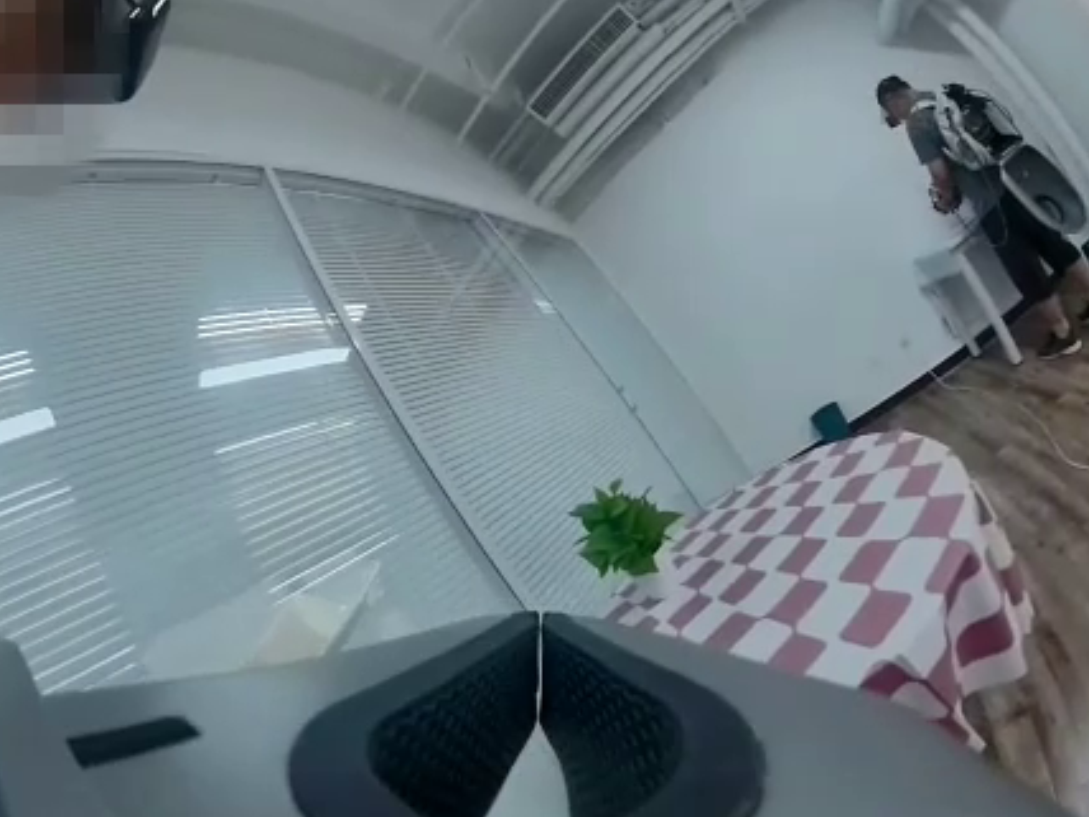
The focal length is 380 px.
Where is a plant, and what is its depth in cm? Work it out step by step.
Pixel: (629, 528)
Edges: (573, 510), (658, 550)
Apparent span = √((658 - 573)² + (550 - 510)²) = 94 px
Actual span ≈ 18.6 cm
Distance from the camera = focal length × actual span / apparent span = 380 × 18.6 / 94 = 75.2 cm
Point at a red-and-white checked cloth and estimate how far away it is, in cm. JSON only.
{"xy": [861, 563], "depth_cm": 42.3}
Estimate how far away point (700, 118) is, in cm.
221.7
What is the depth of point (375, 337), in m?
0.937
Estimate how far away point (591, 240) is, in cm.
282.1
